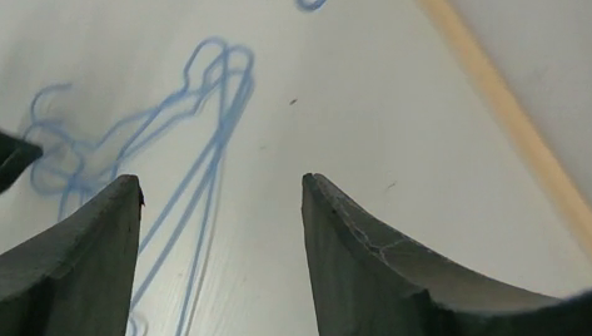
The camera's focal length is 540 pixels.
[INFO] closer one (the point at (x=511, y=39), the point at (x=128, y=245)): point at (x=128, y=245)
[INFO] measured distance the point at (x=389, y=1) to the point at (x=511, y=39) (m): 0.131
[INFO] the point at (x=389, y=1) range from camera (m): 0.609
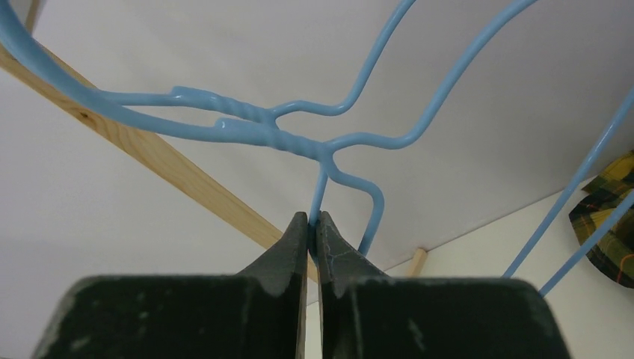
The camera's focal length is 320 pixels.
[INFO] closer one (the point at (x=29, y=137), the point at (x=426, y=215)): point at (x=29, y=137)
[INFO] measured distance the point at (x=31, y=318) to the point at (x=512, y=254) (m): 0.798
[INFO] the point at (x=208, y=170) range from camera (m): 0.392
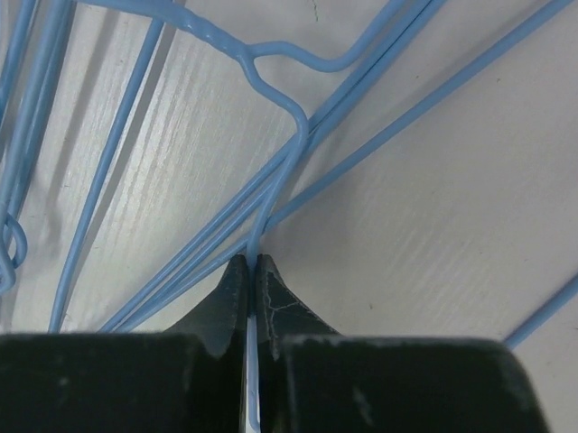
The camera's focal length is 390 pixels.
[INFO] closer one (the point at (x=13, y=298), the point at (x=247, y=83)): point at (x=247, y=83)
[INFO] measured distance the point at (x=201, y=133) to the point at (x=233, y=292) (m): 0.063
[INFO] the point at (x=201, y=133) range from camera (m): 0.137
